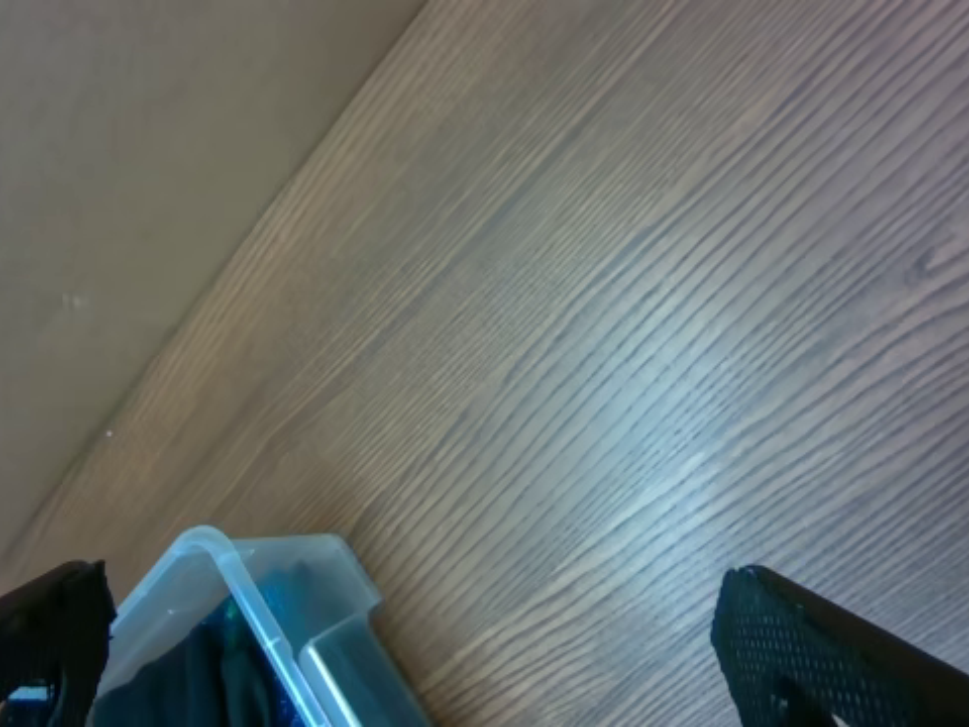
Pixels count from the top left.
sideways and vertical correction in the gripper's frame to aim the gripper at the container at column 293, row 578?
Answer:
left by 0.081 metres, down by 0.242 metres
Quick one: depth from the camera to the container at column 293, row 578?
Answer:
0.437 metres
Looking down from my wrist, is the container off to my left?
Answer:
yes
